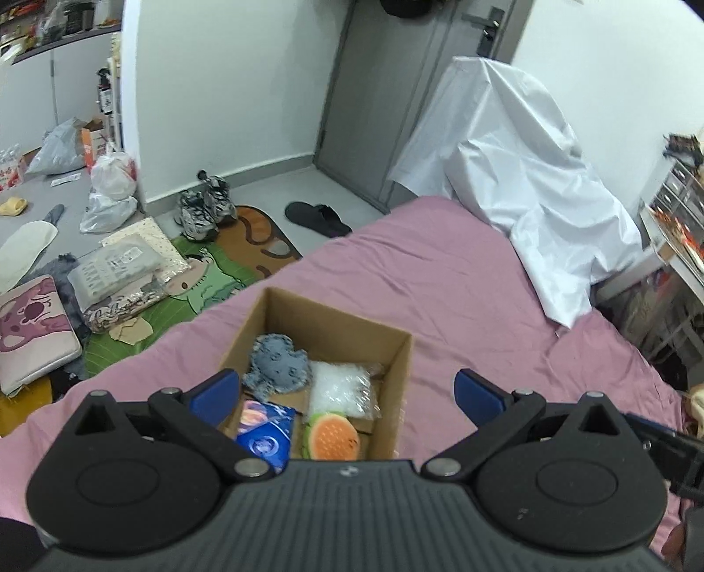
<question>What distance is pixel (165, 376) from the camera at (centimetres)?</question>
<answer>Depth: 30.6 cm.</answer>
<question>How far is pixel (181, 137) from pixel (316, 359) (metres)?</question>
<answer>~1.102 m</answer>
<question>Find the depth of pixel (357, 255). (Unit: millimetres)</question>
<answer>The depth is 502 mm.</answer>
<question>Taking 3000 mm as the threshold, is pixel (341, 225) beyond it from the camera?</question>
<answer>Nope</answer>
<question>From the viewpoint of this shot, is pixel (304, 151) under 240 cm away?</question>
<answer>Yep</answer>
